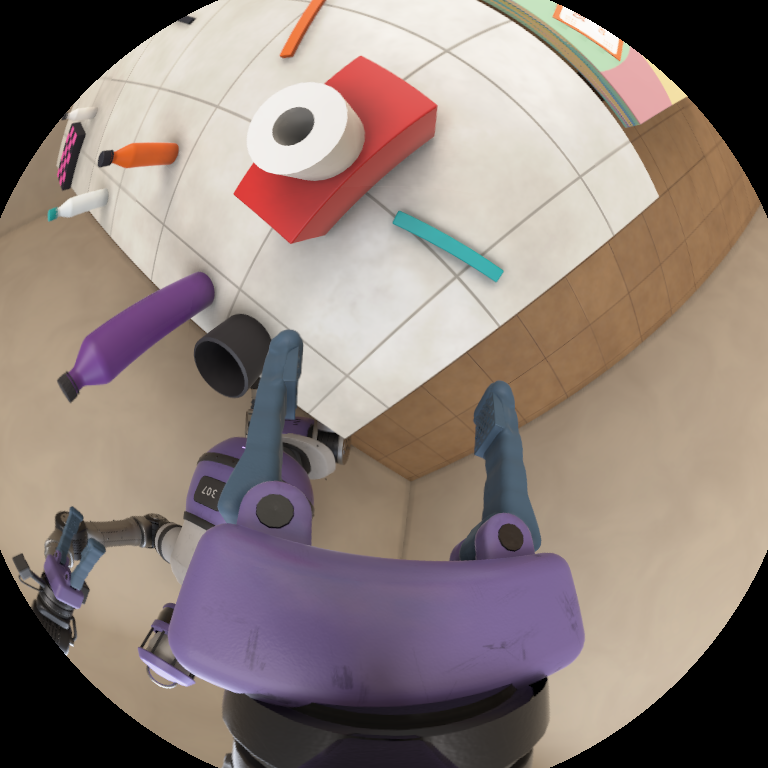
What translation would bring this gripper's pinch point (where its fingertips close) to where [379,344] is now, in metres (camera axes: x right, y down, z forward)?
(-0.013, -0.051, 0.215)

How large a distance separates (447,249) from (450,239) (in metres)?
0.012

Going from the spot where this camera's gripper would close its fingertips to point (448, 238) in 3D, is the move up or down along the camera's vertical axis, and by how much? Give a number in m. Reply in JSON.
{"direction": "up", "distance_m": 0.157}

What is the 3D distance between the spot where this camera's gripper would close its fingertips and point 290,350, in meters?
0.057

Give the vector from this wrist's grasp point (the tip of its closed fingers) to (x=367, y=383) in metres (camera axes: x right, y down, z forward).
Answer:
(-0.032, 0.003, 0.260)

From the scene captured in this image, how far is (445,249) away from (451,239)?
0.55 inches

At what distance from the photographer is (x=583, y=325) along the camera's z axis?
93.3cm

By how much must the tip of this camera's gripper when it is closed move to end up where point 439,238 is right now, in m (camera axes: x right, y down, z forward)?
(0.055, -0.157, 0.108)

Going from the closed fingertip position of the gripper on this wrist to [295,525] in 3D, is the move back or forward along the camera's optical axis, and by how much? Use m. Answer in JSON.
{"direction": "back", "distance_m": 0.087}

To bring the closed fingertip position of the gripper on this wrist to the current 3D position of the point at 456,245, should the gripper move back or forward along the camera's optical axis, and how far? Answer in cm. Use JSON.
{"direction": "forward", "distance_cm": 10.9}

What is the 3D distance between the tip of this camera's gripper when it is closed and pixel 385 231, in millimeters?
210

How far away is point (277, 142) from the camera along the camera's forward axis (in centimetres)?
10.3

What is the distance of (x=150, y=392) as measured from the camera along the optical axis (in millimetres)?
884

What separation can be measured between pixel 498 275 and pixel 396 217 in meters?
0.134

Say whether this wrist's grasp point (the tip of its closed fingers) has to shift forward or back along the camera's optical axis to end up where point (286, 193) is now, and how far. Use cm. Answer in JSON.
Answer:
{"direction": "forward", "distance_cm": 3.0}

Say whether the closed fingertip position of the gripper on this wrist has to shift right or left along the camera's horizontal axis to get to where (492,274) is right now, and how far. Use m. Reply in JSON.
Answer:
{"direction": "right", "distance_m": 0.120}

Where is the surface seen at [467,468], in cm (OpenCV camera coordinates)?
(54.5, 55.1, 152.1)

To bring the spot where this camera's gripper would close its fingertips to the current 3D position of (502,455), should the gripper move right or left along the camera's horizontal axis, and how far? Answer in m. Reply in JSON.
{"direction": "right", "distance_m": 0.042}

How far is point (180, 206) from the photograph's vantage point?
23.6 centimetres

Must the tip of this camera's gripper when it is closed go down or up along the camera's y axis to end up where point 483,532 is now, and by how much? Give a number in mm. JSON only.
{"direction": "down", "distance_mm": 46}
